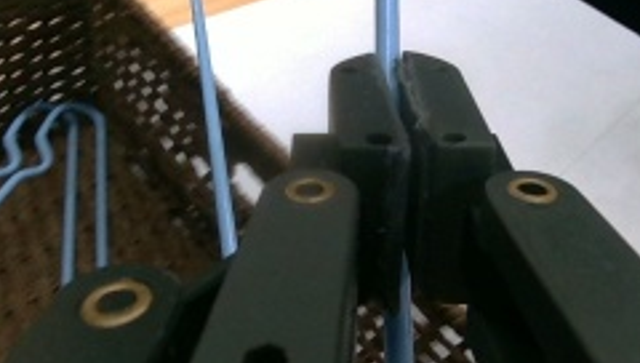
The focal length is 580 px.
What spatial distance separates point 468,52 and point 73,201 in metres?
0.37

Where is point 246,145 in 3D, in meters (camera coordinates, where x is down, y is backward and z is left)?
(-0.017, -0.271, 0.034)

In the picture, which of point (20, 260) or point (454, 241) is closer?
point (454, 241)

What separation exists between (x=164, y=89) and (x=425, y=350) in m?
0.19

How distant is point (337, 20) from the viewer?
52.8 cm

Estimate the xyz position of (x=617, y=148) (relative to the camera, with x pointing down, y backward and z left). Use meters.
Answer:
(-0.029, -0.482, -0.255)

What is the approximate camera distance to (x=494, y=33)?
564mm

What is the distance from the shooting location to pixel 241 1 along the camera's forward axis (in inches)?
21.75

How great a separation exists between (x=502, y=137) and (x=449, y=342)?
0.28 m

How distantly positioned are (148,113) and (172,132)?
0.080 feet

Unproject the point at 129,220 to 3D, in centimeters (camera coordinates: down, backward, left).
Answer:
(2.2, -34.5, 11.1)

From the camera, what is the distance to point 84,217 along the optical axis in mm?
341

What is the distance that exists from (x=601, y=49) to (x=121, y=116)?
48.2 cm

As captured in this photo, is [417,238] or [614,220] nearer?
[417,238]

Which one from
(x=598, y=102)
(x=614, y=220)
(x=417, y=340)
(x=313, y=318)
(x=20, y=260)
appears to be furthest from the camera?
(x=598, y=102)

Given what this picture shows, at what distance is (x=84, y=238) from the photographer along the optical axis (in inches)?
13.08

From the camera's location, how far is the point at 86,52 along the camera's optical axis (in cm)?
36.3

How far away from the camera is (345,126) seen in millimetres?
93

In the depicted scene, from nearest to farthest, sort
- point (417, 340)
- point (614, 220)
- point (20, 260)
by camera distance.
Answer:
1. point (417, 340)
2. point (20, 260)
3. point (614, 220)

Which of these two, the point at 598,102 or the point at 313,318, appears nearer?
the point at 313,318

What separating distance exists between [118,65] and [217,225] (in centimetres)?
11.2

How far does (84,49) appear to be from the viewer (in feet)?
1.19

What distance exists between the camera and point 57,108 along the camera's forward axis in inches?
14.34
